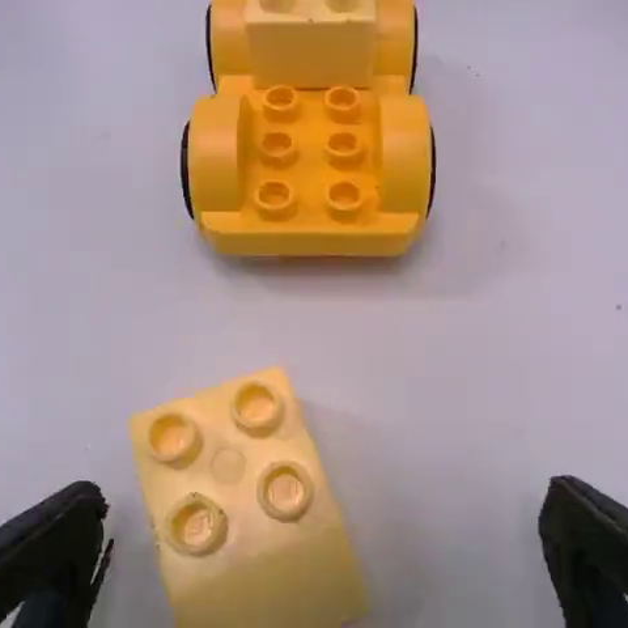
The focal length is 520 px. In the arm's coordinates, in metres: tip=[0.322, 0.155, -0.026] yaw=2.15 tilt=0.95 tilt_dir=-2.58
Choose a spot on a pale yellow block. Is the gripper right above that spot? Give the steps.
Pale yellow block: pixel (310, 50)
Going straight down, the gripper lands at: (325, 508)
Error right in the image ≈ -0.004 m
Error up in the image ≈ 0.109 m
Image right, in the arm's axes = (cos(yaw), sin(yaw)) = (cos(2.15), sin(2.15)) = (-0.547, 0.837)
Image up, in the arm's axes = (-sin(yaw), cos(yaw)) = (-0.837, -0.547)
Move = error right × image right + error up × image up = -0.004 × (-0.547, 0.837) + 0.109 × (-0.837, -0.547) = (-0.089, -0.063) m
Goal = tip + move = (0.322, 0.155) + (-0.089, -0.063) = (0.233, 0.092) m
Length of the move = √((-0.089)² + (-0.063)²) = 0.109 m
Lined up (within 0.02 m)? 0.109 ≥ 0.02, so no
